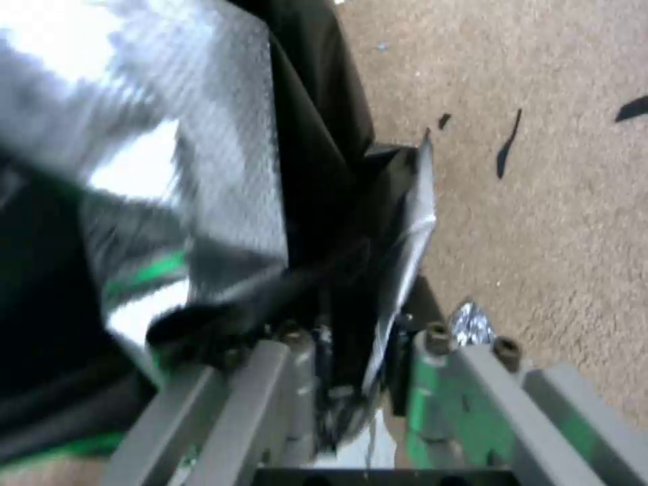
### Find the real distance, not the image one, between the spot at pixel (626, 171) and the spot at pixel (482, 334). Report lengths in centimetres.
17.4

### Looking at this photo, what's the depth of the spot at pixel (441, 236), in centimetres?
33.6

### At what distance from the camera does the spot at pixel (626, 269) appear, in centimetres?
29.4

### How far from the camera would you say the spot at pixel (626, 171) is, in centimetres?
30.0

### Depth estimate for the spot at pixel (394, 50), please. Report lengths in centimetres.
36.6

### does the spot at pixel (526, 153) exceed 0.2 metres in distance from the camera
yes

